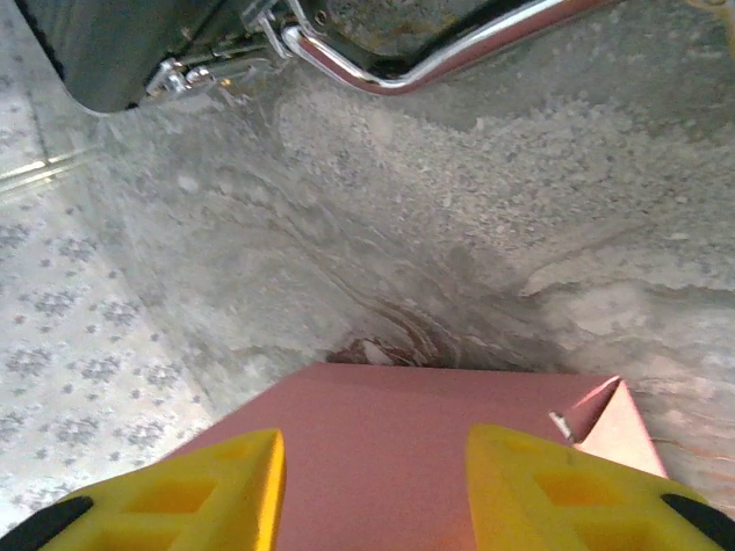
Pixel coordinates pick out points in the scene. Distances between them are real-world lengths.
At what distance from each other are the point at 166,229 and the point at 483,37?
1.180ft

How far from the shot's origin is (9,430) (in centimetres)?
59.4

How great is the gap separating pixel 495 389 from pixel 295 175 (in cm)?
12.7

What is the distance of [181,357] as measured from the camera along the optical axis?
2.232 ft

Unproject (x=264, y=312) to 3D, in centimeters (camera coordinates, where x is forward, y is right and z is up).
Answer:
(33.0, -7.5, -2.7)

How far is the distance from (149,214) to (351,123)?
12.46 inches

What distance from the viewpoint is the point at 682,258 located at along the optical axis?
0.11 m

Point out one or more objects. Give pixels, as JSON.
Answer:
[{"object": "paper box", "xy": [439, 398]}]

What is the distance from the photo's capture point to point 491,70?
4.66 inches

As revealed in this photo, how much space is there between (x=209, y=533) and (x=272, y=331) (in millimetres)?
286

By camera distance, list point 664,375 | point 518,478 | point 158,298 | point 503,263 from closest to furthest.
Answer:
point 518,478 < point 664,375 < point 503,263 < point 158,298

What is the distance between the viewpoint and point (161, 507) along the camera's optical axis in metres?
0.07

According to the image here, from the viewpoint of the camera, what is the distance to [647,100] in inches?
3.81

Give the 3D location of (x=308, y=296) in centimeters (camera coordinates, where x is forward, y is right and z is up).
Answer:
(26.4, -3.4, -1.2)

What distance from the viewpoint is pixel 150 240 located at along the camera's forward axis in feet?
1.51

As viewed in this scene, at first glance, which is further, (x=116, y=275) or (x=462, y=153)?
(x=116, y=275)

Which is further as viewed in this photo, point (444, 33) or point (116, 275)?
point (116, 275)

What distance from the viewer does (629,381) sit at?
13.6cm
